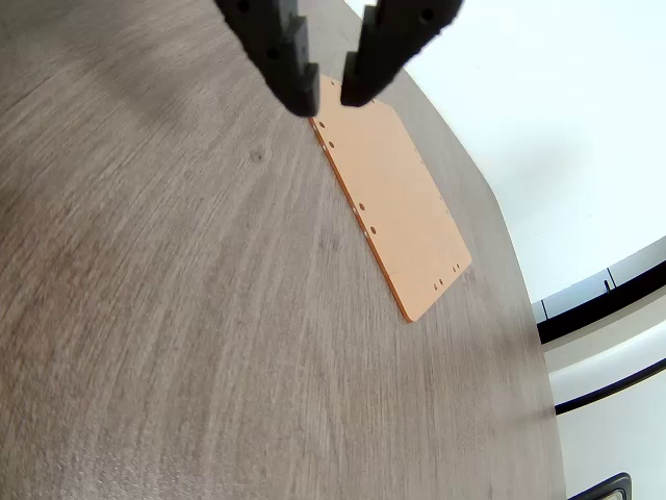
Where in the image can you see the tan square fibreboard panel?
[402, 209]

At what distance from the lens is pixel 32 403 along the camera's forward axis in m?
0.074
